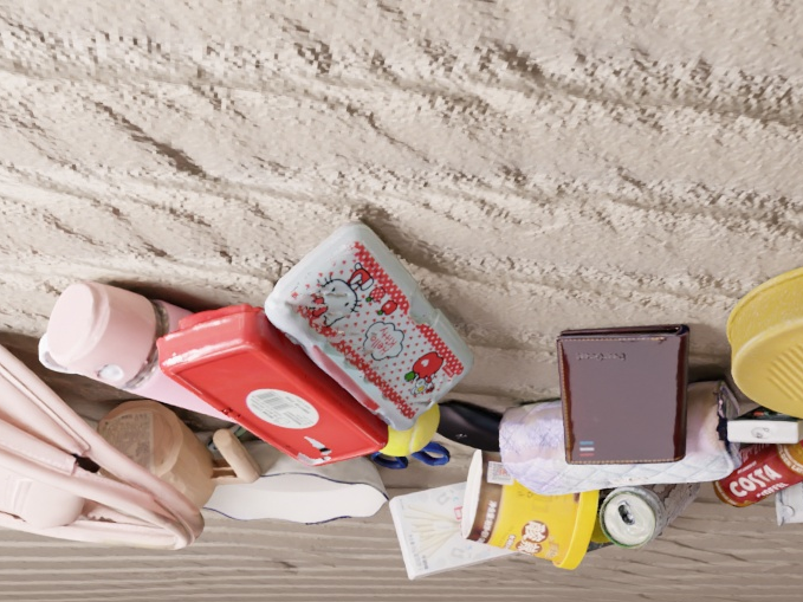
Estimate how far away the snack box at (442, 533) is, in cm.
112.3
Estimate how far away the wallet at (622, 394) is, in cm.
82.1
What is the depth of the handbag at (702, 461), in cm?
93.5
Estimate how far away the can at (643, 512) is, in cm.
105.1
